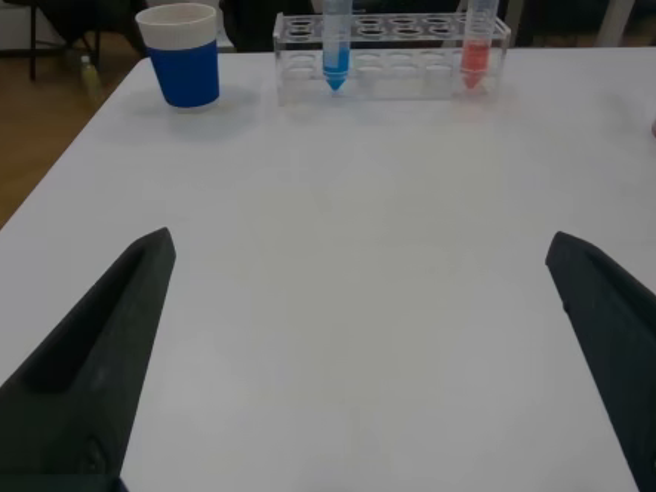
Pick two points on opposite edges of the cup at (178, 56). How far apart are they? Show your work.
Physical size ≈ 6.4 cm
Edge pixels: (149, 57), (216, 55)
Apparent size = √((216 − 149)² + (57 − 55)²) = 67 px
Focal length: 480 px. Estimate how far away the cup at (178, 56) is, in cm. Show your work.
Distance from the camera = focal length × physical size / apparent size = 480 × 6.4 / 67 = 45.9 cm
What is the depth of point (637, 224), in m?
0.356
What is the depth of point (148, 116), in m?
0.497
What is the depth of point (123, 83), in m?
0.561
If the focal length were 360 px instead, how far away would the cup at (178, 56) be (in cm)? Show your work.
Distance from the camera = focal length × physical size / apparent size = 360 × 6.4 / 67 = 34.4 cm
